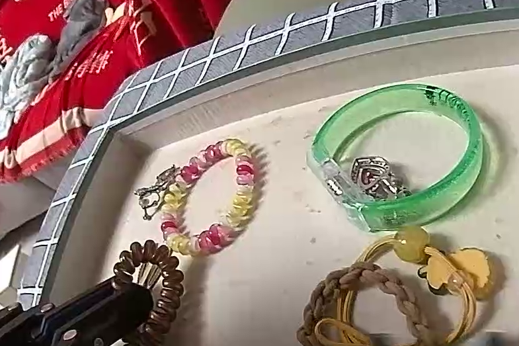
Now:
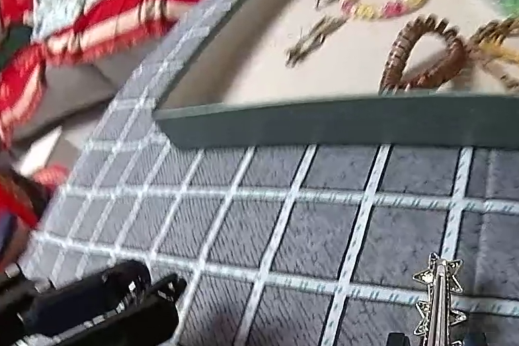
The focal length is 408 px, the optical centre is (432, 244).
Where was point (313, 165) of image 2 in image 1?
out of view
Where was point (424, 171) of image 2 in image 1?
out of view
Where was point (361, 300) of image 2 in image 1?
out of view
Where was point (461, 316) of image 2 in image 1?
out of view
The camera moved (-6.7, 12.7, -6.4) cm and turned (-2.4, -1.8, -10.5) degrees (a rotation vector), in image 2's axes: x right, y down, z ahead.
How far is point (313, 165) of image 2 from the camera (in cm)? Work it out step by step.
Same point in image 1: out of view, so can't triangulate
Estimated depth ~ 19.1 cm
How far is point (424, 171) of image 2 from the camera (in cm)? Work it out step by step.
Same point in image 1: out of view, so can't triangulate
Estimated depth ~ 18.0 cm
